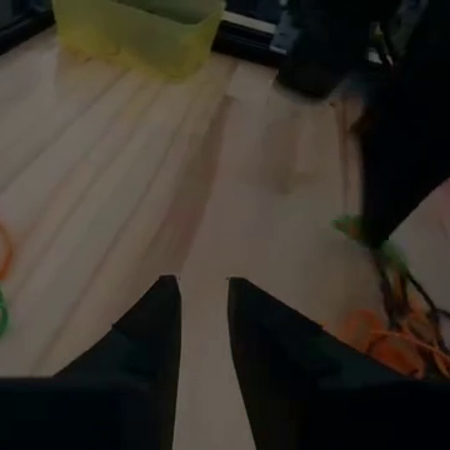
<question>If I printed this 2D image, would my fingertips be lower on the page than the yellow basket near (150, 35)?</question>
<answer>yes</answer>
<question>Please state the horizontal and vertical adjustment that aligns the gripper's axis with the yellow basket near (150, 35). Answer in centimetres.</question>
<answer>3.4 left; 10.3 up</answer>
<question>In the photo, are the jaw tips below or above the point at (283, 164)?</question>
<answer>below</answer>
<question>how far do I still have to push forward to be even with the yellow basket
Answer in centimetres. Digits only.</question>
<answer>38.8</answer>
